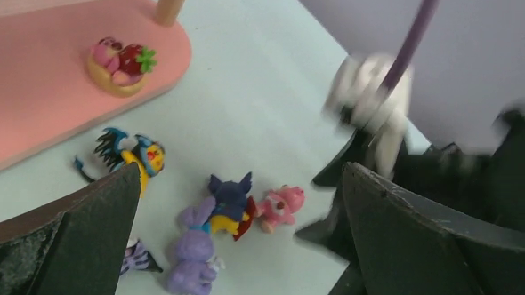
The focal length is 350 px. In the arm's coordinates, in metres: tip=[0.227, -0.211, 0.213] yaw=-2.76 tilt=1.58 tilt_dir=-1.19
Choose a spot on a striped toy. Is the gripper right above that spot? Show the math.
Striped toy: at (140, 255)
Going straight down, the gripper lands at: (126, 292)
Offset right in the image ≈ -0.002 m
Offset up in the image ≈ 0.020 m
Image right, in the arm's axes = (cos(yaw), sin(yaw)) = (cos(-2.76), sin(-2.76)) = (-0.928, -0.372)
Image up, in the arm's axes = (-sin(yaw), cos(yaw)) = (0.372, -0.928)
Move = offset right × image right + offset up × image up = -0.002 × (-0.928, -0.372) + 0.020 × (0.372, -0.928) = (0.009, -0.018) m
New position = tip + move = (0.227, -0.211) + (0.009, -0.018) = (0.236, -0.229) m
Distance to move = √(0.009² + (-0.018)²) = 0.02012 m
Lined up (within 0.02 m)? 0.02012 ≥ 0.02, so no
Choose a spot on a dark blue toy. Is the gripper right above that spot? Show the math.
Dark blue toy: at (230, 200)
Going straight down, the gripper lands at: (126, 292)
Offset right in the image ≈ 0.078 m
Offset up in the image ≈ 0.089 m
Image right, in the arm's axes = (cos(yaw), sin(yaw)) = (cos(-2.76), sin(-2.76)) = (-0.928, -0.372)
Image up, in the arm's axes = (-sin(yaw), cos(yaw)) = (0.372, -0.928)
Move = offset right × image right + offset up × image up = 0.078 × (-0.928, -0.372) + 0.089 × (0.372, -0.928) = (-0.039, -0.112) m
New position = tip + move = (0.227, -0.211) + (-0.039, -0.112) = (0.188, -0.323) m
Distance to move = √((-0.039)² + (-0.112)²) = 0.119 m
Lined up (within 0.02 m)? 0.119 ≥ 0.02, so no
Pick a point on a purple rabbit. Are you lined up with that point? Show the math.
Purple rabbit: at (191, 255)
Going straight down, the gripper lands at: (126, 292)
Offset right in the image ≈ 0.042 m
Offset up in the image ≈ 0.027 m
Image right, in the arm's axes = (cos(yaw), sin(yaw)) = (cos(-2.76), sin(-2.76)) = (-0.928, -0.372)
Image up, in the arm's axes = (-sin(yaw), cos(yaw)) = (0.372, -0.928)
Move = offset right × image right + offset up × image up = 0.042 × (-0.928, -0.372) + 0.027 × (0.372, -0.928) = (-0.029, -0.041) m
New position = tip + move = (0.227, -0.211) + (-0.029, -0.041) = (0.198, -0.252) m
Distance to move = √((-0.029)² + (-0.041)²) = 0.050 m
Lined up (within 0.02 m)? 0.050 ≥ 0.02, so no
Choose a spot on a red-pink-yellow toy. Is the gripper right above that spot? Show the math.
Red-pink-yellow toy: at (120, 65)
Going straight down, the gripper lands at: (126, 292)
Offset right in the image ≈ -0.061 m
Offset up in the image ≈ 0.186 m
Image right, in the arm's axes = (cos(yaw), sin(yaw)) = (cos(-2.76), sin(-2.76)) = (-0.928, -0.372)
Image up, in the arm's axes = (-sin(yaw), cos(yaw)) = (0.372, -0.928)
Move = offset right × image right + offset up × image up = -0.061 × (-0.928, -0.372) + 0.186 × (0.372, -0.928) = (0.126, -0.150) m
New position = tip + move = (0.227, -0.211) + (0.126, -0.150) = (0.353, -0.361) m
Distance to move = √(0.126² + (-0.150)²) = 0.196 m
Lined up (within 0.02 m)? 0.196 ≥ 0.02, so no
